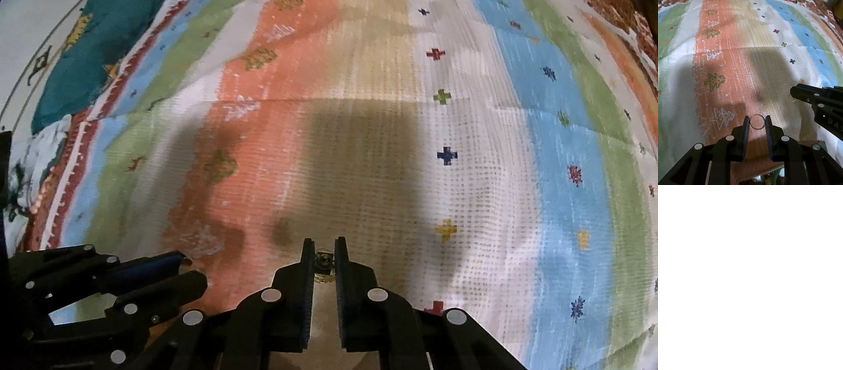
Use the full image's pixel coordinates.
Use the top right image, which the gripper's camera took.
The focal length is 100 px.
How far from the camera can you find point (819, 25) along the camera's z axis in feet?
1.439

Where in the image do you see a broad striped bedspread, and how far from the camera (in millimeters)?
(738, 70), 204 millimeters

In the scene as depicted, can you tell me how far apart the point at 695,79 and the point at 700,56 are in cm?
5.7

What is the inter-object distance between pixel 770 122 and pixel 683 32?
0.317 meters

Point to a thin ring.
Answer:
(757, 122)

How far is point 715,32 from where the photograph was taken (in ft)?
0.736

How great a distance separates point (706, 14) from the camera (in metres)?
0.253

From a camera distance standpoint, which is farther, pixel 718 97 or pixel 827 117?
pixel 718 97

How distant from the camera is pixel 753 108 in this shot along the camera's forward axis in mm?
184

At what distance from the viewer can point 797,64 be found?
244 mm

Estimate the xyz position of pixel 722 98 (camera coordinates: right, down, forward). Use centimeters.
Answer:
(-4.9, 1.1, 17.8)

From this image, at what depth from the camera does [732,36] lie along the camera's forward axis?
9.22 inches

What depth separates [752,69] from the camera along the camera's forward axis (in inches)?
8.37

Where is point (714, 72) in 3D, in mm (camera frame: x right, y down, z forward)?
(-70, -40, 193)

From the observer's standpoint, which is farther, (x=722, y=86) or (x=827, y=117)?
(x=722, y=86)

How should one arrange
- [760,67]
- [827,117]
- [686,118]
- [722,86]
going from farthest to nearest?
[760,67] > [722,86] > [686,118] > [827,117]

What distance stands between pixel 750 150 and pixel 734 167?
0.136 feet

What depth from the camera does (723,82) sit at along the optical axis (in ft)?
0.621

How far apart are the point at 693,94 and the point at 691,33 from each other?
184 millimetres
